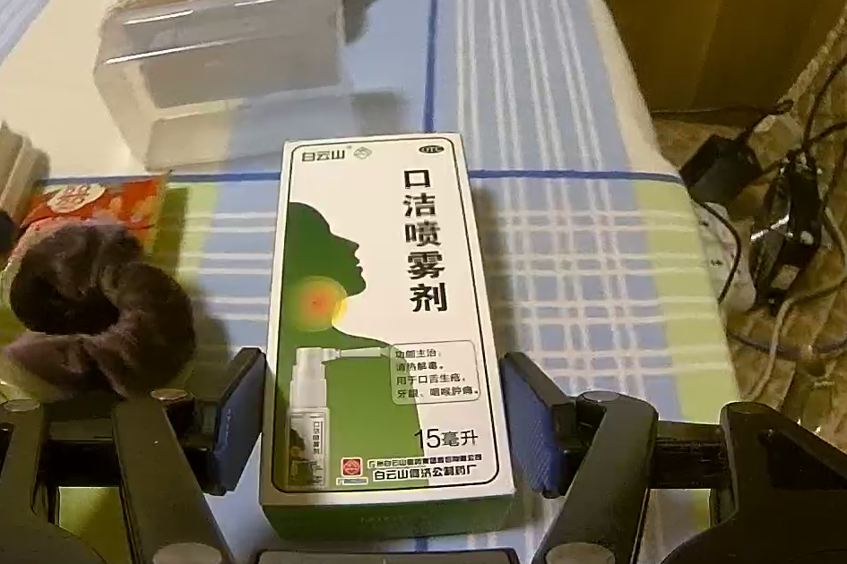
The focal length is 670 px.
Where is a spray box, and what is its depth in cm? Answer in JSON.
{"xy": [386, 437], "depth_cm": 12.6}
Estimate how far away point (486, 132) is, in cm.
24.4
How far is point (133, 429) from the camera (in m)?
0.084
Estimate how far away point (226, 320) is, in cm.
20.0
